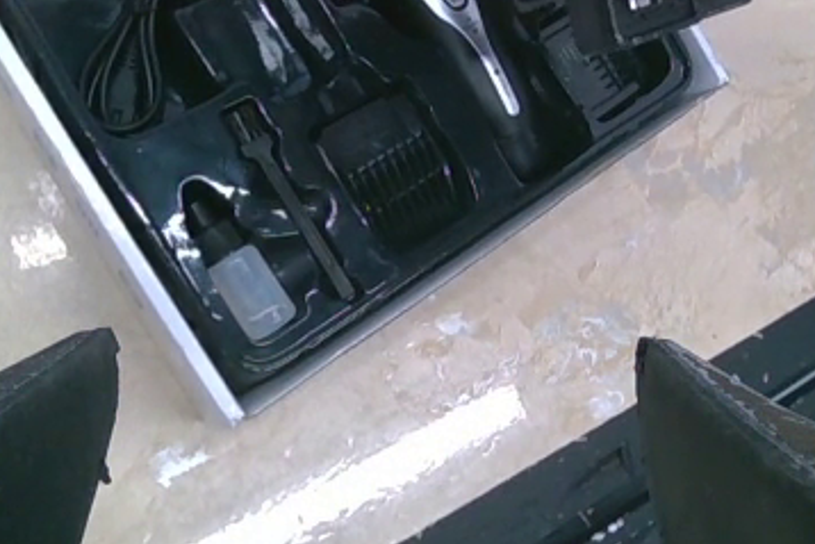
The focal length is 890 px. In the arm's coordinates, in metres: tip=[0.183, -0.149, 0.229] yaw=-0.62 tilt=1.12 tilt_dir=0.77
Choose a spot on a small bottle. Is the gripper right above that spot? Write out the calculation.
Small bottle: pixel (242, 278)
Going straight down, the gripper lands at: (211, 384)
Offset right in the picture ≈ 0.010 m
Offset up in the picture ≈ 0.037 m
Picture right, in the arm's axes = (cos(yaw), sin(yaw)) = (cos(-0.62), sin(-0.62)) = (0.814, -0.581)
Picture up, in the arm's axes = (-sin(yaw), cos(yaw)) = (0.581, 0.814)
Move = offset right × picture right + offset up × picture up = 0.010 × (0.814, -0.581) + 0.037 × (0.581, 0.814) = (0.030, 0.024) m
New position = tip + move = (0.183, -0.149) + (0.030, 0.024) = (0.213, -0.125) m
Distance to move = √(0.030² + 0.024²) = 0.038 m
Lined up (within 0.02 m)? 0.038 ≥ 0.02, so no
